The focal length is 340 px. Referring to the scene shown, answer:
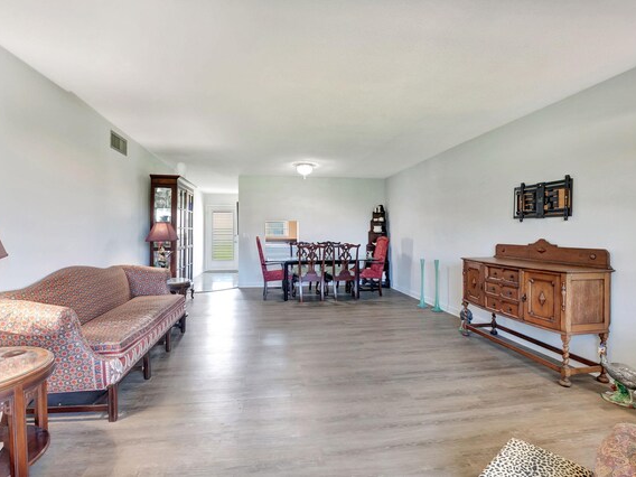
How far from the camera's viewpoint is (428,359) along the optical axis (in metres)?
3.28

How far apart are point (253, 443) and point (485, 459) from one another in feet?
4.34

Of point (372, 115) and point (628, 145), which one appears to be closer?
point (628, 145)

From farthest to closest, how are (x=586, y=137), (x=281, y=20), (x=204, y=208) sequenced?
(x=204, y=208), (x=586, y=137), (x=281, y=20)

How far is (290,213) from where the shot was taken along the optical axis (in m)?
7.34

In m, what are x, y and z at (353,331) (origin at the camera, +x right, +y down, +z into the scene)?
(0.42, 1.13, 4.15)

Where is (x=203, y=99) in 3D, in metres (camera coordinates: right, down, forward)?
(-1.06, -1.28, 3.11)

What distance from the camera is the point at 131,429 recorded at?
2.14 metres

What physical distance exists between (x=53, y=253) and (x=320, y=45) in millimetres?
2737

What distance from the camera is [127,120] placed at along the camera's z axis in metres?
3.70

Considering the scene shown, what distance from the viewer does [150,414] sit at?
2.30 meters

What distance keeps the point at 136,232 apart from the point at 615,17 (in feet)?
16.8

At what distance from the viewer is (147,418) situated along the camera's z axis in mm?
2261

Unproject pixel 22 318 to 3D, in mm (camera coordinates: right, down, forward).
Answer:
(-1748, 473, 1979)

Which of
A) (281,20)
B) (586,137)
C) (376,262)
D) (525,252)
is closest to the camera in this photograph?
(281,20)

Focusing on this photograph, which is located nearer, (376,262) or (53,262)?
(53,262)

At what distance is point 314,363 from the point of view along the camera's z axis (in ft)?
10.4

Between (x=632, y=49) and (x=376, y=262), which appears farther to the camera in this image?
(x=376, y=262)

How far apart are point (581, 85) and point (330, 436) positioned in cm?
342

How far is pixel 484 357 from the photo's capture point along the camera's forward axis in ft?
11.1

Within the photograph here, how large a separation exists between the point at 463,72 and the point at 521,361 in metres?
2.68

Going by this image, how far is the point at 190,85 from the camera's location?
2838mm

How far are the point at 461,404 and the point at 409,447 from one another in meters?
0.68
